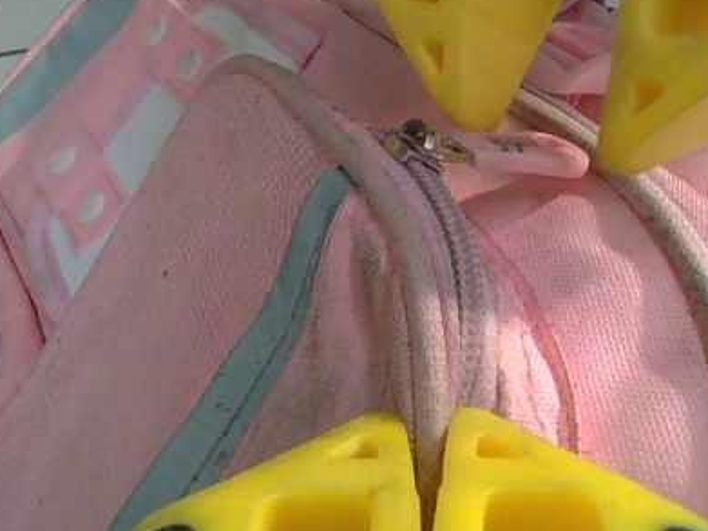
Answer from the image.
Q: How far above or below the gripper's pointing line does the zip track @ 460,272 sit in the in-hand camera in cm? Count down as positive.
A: -1.4
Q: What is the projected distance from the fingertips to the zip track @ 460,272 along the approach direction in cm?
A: 2.2
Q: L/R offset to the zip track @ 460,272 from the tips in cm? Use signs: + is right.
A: +0.7
